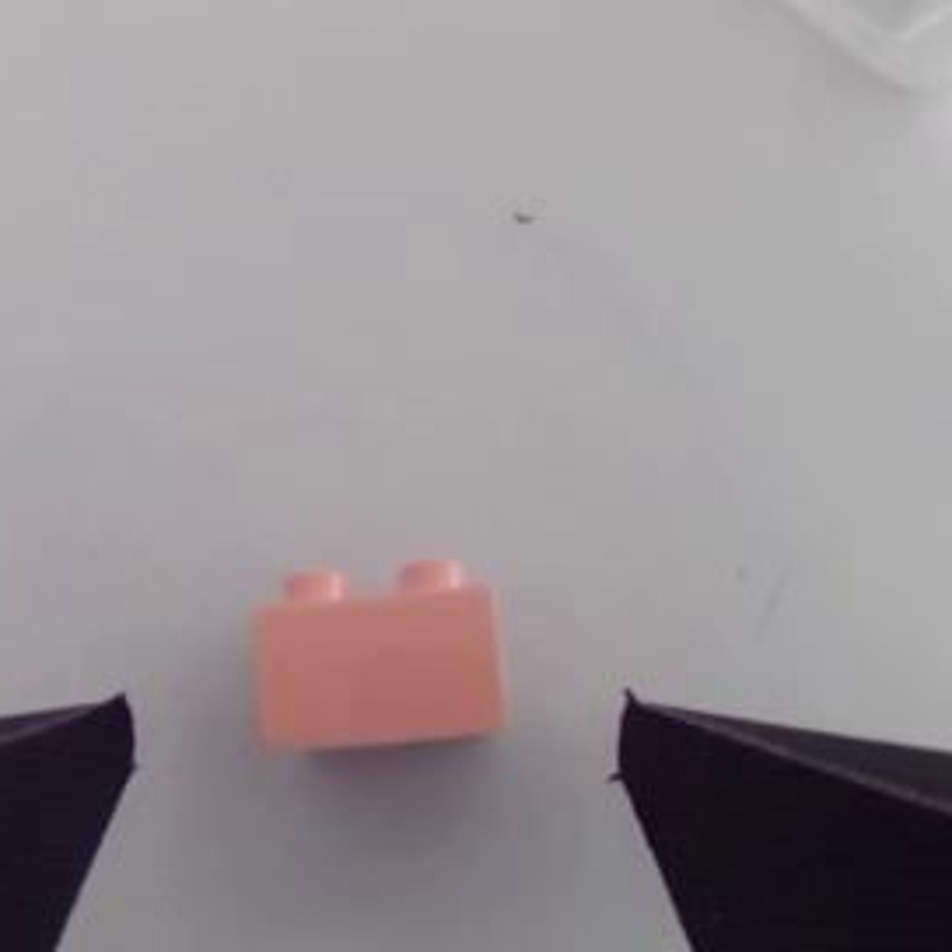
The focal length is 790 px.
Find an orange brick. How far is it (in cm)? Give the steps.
Pixel: (383, 659)
Opposite edges: (254, 667), (498, 644)
Size in pixels = √((498 - 254)² + (667 - 644)²) = 245 px
True size ≈ 3.1 cm
Distance from the camera = focal length × true size / size in pixels = 790 × 3.1 / 245 = 10.0 cm
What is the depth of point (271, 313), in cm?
14.8
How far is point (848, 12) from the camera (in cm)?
16.1
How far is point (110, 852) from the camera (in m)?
0.125
